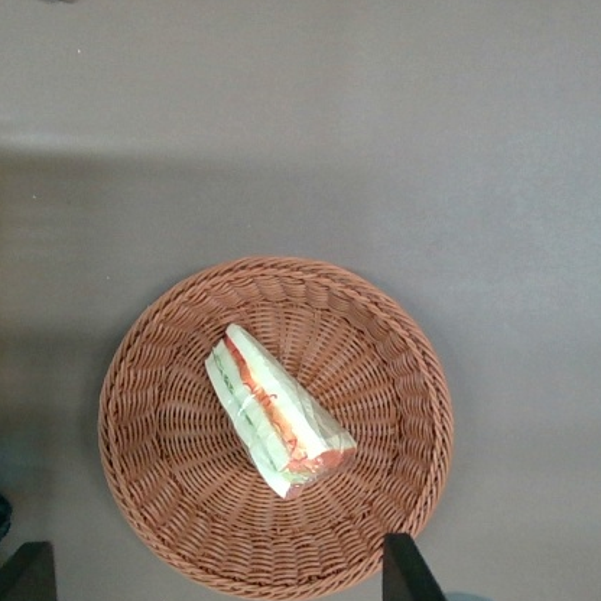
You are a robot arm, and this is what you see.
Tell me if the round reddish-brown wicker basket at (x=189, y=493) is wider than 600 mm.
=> nope
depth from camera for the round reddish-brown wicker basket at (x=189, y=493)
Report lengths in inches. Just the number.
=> 20.2
